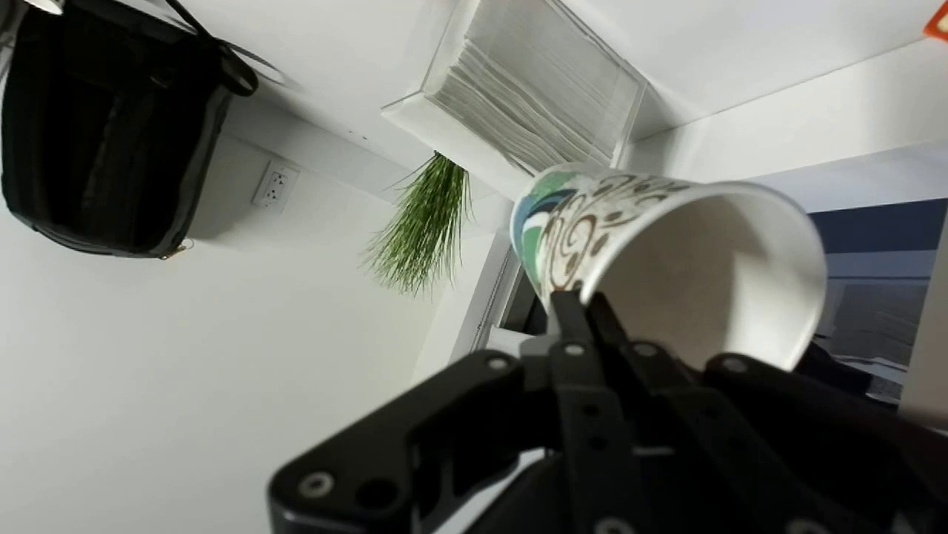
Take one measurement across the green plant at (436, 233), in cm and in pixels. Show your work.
Actual size ≈ 11.9 cm
Opposite edges: (397, 210), (458, 246)
Apparent size = √((458 - 397)² + (246 - 210)²) = 71 px
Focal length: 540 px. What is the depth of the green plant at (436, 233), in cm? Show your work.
Depth = focal length × actual size / apparent size = 540 × 11.9 / 71 = 90.5 cm
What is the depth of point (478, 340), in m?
1.19
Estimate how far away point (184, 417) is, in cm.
112.5
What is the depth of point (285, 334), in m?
1.22
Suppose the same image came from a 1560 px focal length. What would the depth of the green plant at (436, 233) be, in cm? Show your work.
Depth = focal length × actual size / apparent size = 1560 × 11.9 / 71 = 261.5 cm
